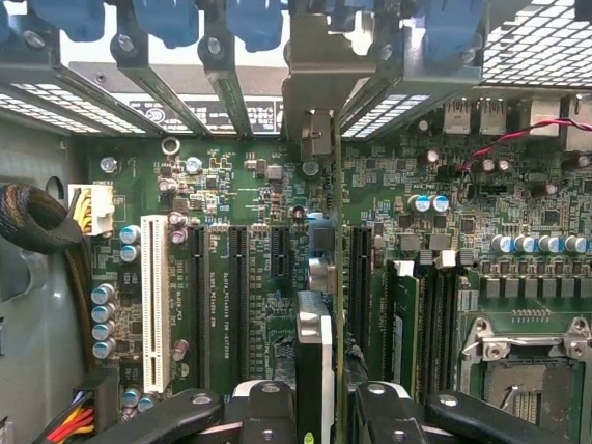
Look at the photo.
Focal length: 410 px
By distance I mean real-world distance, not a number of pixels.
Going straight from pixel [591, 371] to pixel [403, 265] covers 13 cm.
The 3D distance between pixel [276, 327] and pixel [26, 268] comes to 11 cm.
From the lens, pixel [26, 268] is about 16 cm away.
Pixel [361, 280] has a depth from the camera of 21 cm.
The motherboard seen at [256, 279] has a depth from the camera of 21 cm.
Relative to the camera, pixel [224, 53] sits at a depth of 10 cm.
